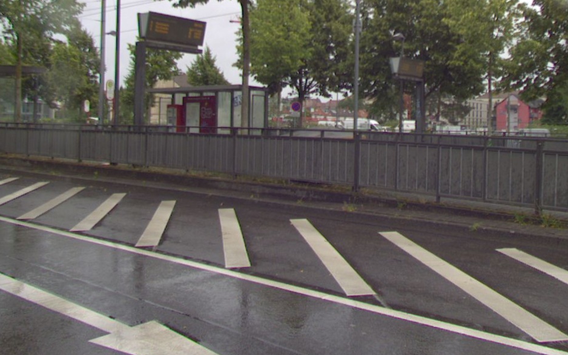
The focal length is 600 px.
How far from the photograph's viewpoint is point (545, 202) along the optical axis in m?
7.40

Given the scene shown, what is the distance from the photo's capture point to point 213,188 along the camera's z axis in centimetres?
1154

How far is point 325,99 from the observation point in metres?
42.7

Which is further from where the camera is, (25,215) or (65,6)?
(65,6)

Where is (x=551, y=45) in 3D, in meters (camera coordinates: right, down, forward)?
(13.14, -6.24, 28.51)

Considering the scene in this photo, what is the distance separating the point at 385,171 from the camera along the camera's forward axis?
904cm

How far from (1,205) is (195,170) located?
11.3ft

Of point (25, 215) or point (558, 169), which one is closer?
point (558, 169)

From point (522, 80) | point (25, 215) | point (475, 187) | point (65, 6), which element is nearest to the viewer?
point (475, 187)

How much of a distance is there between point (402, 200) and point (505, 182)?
1.54 m

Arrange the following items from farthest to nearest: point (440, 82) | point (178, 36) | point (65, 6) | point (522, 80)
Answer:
point (440, 82) > point (522, 80) > point (65, 6) > point (178, 36)

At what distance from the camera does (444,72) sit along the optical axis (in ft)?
111

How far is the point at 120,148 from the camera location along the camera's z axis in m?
14.0

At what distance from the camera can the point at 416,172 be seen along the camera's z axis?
340 inches

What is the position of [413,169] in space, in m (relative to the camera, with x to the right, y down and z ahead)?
(1.88, -0.12, 8.70)

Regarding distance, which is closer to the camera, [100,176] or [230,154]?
[230,154]

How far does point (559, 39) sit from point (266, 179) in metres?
23.7

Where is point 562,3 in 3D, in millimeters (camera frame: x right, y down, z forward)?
(12860, -7716, 26516)

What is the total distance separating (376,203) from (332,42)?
32.3 m

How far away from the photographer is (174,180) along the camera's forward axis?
40.4 feet

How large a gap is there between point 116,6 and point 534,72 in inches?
948

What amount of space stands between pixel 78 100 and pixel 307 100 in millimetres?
29583

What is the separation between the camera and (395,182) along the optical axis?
29.2 ft
